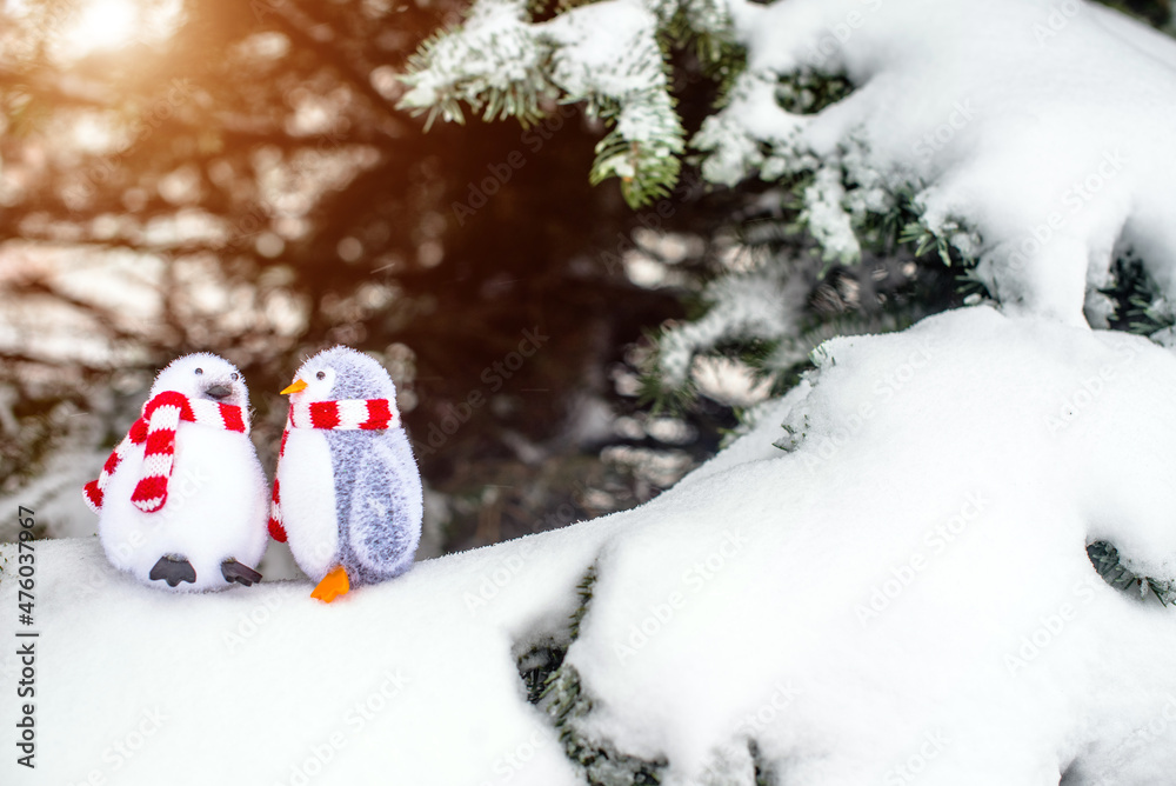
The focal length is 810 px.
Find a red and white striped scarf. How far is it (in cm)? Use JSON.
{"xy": [161, 445], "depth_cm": 36.7}
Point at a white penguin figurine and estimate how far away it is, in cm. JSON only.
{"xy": [347, 477], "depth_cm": 37.3}
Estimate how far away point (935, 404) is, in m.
0.364
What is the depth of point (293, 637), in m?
0.352
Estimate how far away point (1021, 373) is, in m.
0.370
